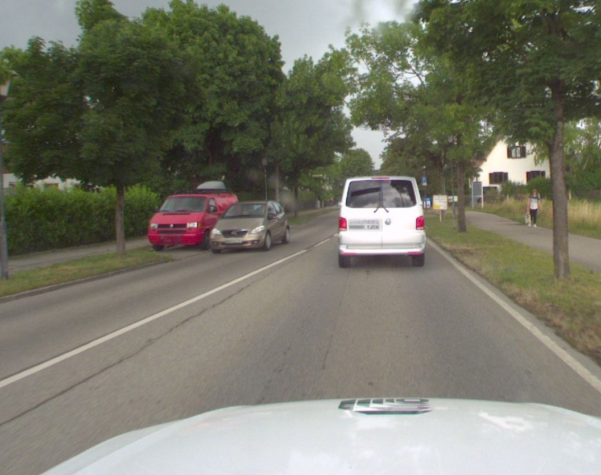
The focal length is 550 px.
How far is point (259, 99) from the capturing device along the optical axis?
3263 centimetres

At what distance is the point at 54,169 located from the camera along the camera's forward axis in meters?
14.0

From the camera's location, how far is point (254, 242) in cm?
1756

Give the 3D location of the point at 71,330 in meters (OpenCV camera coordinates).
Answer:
(-2.83, 1.13, 7.61)

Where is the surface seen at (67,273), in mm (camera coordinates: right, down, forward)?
(-5107, 740, 13381)

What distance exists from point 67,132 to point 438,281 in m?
9.29

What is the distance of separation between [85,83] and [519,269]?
10385 mm

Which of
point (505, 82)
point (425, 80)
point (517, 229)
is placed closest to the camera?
point (505, 82)

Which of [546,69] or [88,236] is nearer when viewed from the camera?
[546,69]

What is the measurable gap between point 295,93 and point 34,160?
20.8 meters

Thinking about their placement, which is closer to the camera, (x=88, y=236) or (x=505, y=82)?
(x=505, y=82)

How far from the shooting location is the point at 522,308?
7181mm

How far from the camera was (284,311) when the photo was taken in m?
7.78

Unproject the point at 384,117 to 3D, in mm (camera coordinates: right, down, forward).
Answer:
(3246, -4470, 20269)

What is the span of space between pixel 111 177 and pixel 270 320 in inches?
336

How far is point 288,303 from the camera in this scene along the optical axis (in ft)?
27.4

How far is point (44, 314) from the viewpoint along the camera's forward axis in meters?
9.00

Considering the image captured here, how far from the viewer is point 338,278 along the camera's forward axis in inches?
423

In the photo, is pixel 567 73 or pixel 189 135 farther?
pixel 189 135

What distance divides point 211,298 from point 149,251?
35.3 feet

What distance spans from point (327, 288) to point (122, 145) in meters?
7.31

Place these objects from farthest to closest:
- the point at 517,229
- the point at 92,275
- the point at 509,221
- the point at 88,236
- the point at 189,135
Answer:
the point at 189,135 > the point at 509,221 > the point at 517,229 > the point at 88,236 > the point at 92,275

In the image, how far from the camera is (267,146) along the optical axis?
3866cm
